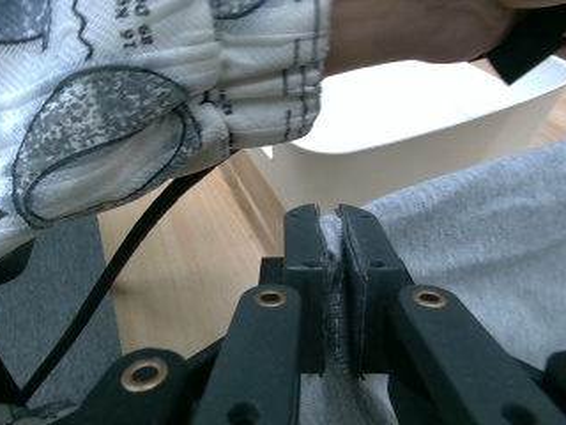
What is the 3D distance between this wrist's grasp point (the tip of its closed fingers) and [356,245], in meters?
0.03

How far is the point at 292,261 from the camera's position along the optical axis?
0.08 m

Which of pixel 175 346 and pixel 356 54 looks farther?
pixel 175 346

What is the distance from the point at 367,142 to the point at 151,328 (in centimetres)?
28.6

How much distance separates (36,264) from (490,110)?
1260 millimetres

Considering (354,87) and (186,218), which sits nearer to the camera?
(186,218)

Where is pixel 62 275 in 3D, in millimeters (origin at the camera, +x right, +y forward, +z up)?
(-633, 1118, -181)

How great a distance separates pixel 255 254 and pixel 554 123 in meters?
0.38

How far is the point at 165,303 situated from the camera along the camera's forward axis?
0.29 m

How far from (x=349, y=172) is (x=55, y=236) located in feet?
4.02

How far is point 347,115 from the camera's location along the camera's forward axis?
463 mm

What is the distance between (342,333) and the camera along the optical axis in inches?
3.38

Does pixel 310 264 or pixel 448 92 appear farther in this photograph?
pixel 448 92

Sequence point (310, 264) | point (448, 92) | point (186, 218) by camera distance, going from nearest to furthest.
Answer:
1. point (310, 264)
2. point (186, 218)
3. point (448, 92)

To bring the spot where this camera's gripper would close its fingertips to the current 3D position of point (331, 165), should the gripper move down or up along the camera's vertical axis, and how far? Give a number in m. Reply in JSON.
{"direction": "up", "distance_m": 0.038}

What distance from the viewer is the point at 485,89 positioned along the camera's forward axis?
440mm

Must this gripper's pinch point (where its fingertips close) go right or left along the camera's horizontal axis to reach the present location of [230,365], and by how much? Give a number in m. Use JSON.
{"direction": "left", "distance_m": 0.019}

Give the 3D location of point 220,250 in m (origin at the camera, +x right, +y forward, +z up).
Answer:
(-0.052, 0.323, -0.032)

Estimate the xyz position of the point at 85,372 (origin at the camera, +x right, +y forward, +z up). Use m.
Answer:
(-0.465, 0.914, -0.379)

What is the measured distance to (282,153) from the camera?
0.951 feet

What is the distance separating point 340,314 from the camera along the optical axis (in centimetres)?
8.7

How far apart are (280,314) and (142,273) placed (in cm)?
27.0

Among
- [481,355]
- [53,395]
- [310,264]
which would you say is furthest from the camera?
[53,395]

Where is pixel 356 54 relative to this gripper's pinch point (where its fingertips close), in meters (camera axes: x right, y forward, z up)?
(0.017, 0.038, 0.069)

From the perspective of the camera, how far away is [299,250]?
0.08 m

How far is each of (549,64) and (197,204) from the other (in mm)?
352

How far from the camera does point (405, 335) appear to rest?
0.06 m
